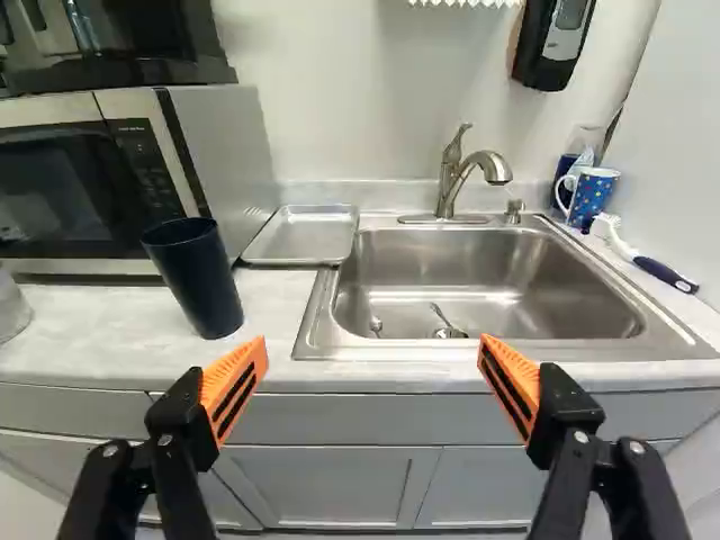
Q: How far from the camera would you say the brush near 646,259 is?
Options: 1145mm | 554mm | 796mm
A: 554mm
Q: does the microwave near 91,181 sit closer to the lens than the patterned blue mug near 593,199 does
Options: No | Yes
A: Yes
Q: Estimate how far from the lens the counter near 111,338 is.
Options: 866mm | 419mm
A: 419mm
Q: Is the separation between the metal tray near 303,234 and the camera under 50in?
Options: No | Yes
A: Yes
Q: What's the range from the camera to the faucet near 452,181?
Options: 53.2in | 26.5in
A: 26.5in
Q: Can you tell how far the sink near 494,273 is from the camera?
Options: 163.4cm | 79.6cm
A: 79.6cm
